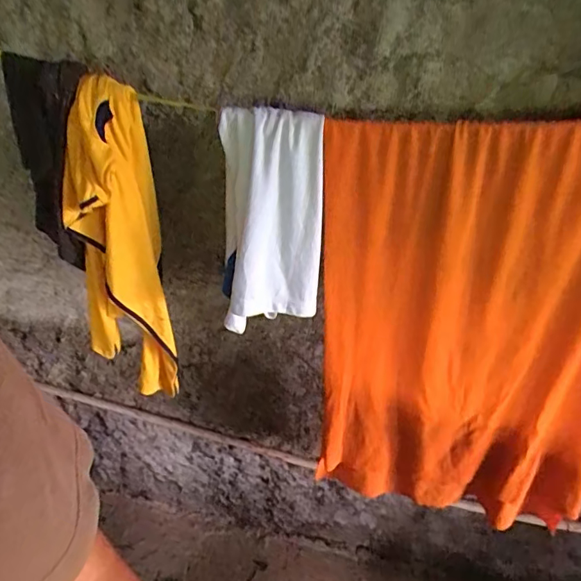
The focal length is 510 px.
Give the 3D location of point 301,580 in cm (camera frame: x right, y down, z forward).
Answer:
(3.1, 81.1, 143.3)

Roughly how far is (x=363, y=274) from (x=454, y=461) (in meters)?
0.42

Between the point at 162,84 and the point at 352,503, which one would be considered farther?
the point at 352,503

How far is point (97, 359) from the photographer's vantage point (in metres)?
1.27

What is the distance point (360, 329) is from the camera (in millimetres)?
933

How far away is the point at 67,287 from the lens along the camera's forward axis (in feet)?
3.84

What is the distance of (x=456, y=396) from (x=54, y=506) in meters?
0.74

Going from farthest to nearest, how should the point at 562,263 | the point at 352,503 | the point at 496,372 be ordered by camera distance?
the point at 352,503 > the point at 496,372 > the point at 562,263

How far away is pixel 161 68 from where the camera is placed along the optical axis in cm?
86.7

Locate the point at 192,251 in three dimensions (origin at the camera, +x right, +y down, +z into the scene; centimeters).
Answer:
(-20.5, -8.1, 107.0)

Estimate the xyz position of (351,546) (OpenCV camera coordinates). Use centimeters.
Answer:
(17.3, 72.4, 144.6)

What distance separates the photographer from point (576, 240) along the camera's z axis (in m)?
0.76

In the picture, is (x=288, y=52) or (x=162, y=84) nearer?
(x=288, y=52)

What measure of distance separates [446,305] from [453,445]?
0.959 feet

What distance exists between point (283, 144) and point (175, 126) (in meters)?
0.27

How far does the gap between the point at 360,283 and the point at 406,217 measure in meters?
0.15

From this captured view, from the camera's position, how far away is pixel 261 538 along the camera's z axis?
1495 mm

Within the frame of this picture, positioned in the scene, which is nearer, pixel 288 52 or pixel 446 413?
pixel 288 52

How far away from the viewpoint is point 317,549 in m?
1.46

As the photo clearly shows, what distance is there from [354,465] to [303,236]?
20.95 inches

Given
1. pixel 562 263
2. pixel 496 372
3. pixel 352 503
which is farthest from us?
pixel 352 503

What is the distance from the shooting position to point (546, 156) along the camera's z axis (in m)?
0.69

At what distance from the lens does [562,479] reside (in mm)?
927
